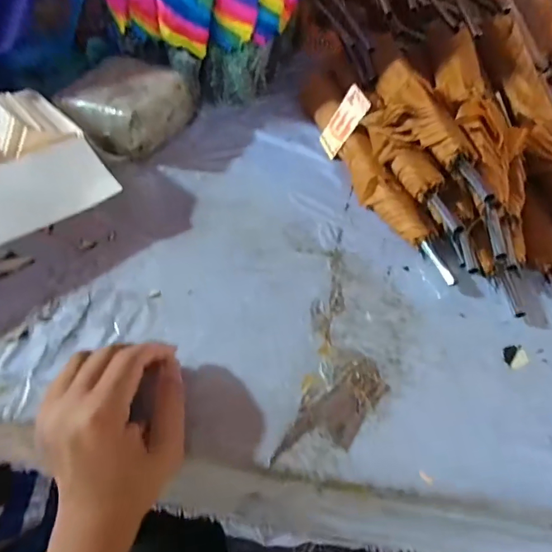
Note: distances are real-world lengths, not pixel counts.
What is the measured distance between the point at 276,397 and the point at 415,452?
0.10 m

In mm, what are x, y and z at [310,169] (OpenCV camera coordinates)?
(40, -122, 475)

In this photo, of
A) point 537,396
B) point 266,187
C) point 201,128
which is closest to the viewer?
point 537,396

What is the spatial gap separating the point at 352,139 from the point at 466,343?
25.8 centimetres

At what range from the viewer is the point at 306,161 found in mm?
484

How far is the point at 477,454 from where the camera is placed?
0.27 m

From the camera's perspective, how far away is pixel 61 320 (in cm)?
32.5

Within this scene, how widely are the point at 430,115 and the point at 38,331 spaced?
0.38 metres

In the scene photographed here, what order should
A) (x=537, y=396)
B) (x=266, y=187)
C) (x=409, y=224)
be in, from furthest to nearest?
(x=266, y=187) > (x=409, y=224) > (x=537, y=396)

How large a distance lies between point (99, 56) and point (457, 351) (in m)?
0.55

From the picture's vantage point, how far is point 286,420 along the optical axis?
28.0cm

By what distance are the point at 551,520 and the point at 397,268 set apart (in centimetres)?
21.5

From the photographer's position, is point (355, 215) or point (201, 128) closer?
point (355, 215)

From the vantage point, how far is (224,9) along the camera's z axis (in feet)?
1.50

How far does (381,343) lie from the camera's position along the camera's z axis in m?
0.33

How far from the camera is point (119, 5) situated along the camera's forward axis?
48.5 centimetres

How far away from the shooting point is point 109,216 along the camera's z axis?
410 millimetres

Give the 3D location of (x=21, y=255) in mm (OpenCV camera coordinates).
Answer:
(-224, -18, 365)

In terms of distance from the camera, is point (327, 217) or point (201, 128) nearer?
point (327, 217)

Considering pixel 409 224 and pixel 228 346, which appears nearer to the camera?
pixel 228 346

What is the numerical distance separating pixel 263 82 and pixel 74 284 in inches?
14.53

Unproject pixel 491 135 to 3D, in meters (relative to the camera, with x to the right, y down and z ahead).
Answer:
(0.188, -0.122, 0.362)

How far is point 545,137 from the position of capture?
404 millimetres
